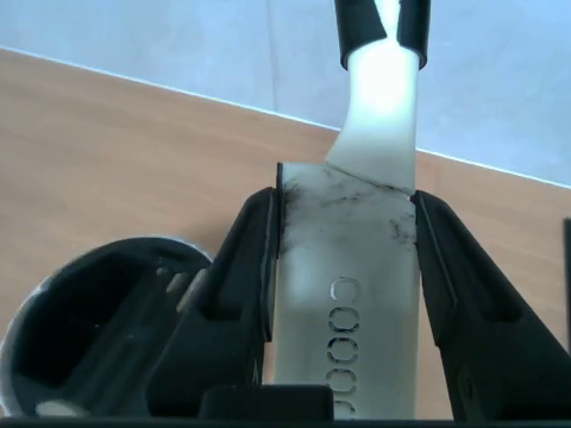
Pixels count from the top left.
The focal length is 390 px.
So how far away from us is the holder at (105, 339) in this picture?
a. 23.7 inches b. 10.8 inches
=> b
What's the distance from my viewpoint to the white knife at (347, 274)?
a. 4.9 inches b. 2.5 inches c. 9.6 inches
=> a
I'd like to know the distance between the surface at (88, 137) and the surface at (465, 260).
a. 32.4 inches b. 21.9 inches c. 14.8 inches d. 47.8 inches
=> a
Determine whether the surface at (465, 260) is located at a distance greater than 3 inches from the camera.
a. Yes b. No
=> a
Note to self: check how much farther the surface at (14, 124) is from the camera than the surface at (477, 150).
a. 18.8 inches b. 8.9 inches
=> b
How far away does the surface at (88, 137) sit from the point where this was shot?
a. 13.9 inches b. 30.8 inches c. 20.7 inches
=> b
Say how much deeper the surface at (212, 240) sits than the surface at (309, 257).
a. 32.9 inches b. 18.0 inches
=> b
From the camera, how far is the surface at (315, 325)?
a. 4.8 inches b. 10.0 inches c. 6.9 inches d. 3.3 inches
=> a
